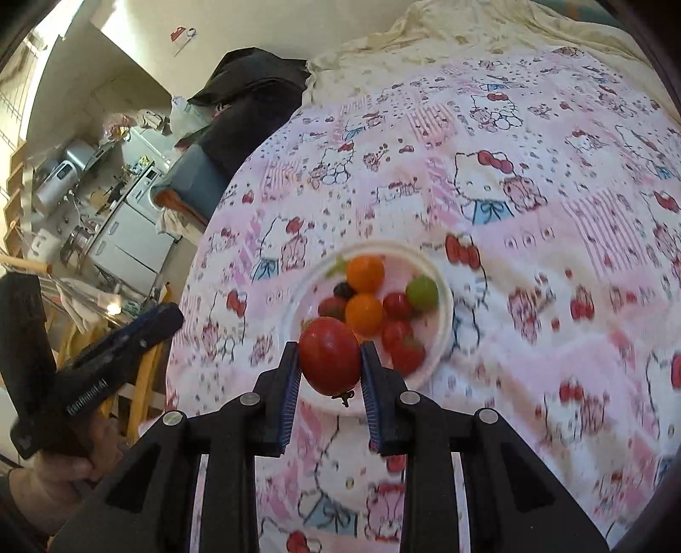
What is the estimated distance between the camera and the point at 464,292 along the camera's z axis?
0.23m

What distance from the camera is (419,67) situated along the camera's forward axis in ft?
1.91

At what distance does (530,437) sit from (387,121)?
55.8 cm

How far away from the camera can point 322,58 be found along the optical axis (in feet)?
3.34

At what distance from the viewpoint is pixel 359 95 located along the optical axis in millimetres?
674

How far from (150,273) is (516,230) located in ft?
9.06

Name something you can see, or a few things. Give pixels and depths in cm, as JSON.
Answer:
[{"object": "red tomato", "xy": [330, 355], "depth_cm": 11.1}, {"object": "plate", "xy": [443, 294], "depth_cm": 23.1}]

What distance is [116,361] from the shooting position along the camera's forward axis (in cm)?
10.9

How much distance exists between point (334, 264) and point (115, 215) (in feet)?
8.77

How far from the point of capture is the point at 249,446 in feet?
0.21

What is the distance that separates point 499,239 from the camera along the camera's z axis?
0.23 metres

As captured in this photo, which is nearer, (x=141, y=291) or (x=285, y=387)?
(x=285, y=387)

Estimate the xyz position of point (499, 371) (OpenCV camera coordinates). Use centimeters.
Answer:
(13.6, 7.1, 17.1)

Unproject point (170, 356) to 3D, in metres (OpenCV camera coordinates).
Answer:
(-0.307, 0.143, 0.425)

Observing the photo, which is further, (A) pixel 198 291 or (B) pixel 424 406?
(A) pixel 198 291

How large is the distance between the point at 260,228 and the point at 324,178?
0.15 meters

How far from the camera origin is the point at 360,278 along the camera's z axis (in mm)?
282

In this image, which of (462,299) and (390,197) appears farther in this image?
(390,197)
